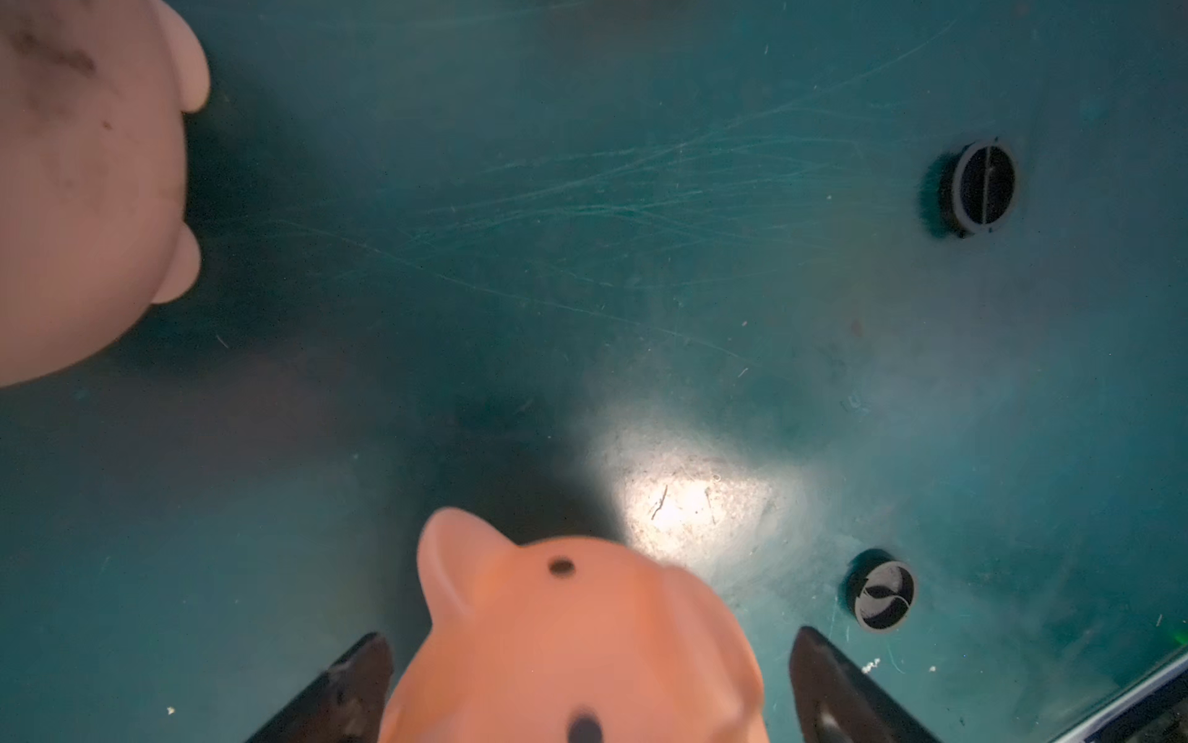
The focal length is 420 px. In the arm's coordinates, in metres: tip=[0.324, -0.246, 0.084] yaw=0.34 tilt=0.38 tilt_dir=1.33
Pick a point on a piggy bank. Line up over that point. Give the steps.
Piggy bank: at (105, 73)
Spot straight below the gripper: (551, 495)
Gap right in the image ≈ -0.085 m
Gap up in the image ≈ 0.107 m
Image right, in the arm's axes = (cos(yaw), sin(yaw)) = (cos(0.34), sin(0.34)) = (0.943, 0.333)
Image up, in the arm's axes = (-sin(yaw), cos(yaw)) = (-0.333, 0.943)
Move = gap right * image right + gap up * image up = -0.085 * (0.943, 0.333) + 0.107 * (-0.333, 0.943) = (-0.116, 0.073) m
Goal = tip + move = (0.324, -0.246) + (-0.116, 0.073) = (0.208, -0.173) m
Distance to move = sqrt((-0.116)^2 + 0.073^2) = 0.137 m
Lined up before moving (within 0.02 m)? 0.137 >= 0.02, so no
